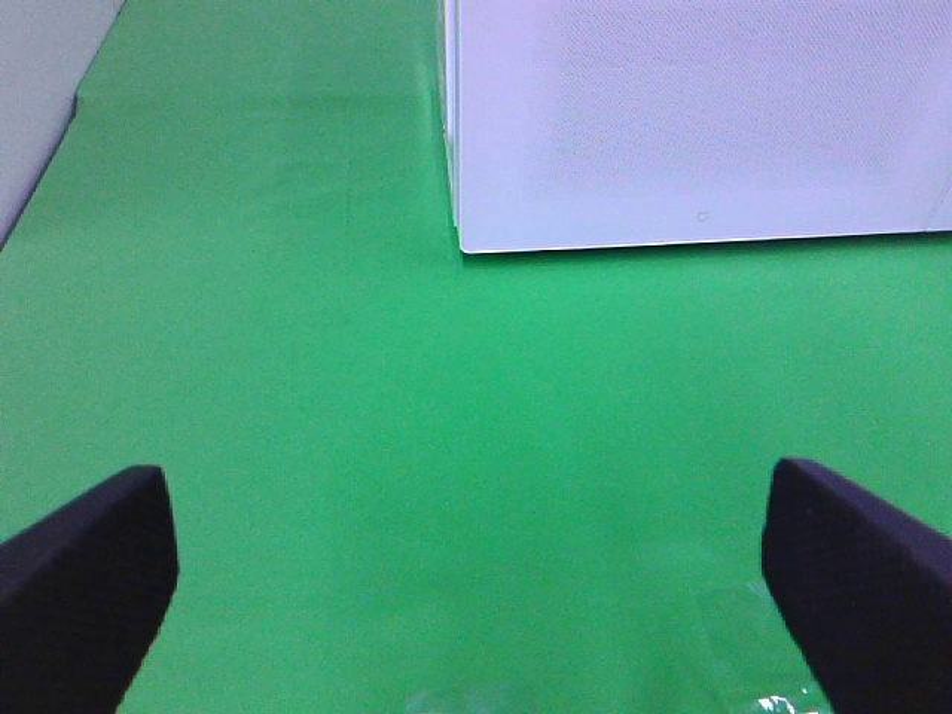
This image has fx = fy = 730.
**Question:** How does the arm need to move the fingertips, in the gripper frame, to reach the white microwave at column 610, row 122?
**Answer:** right by 9 centimeters, up by 3 centimeters and forward by 39 centimeters

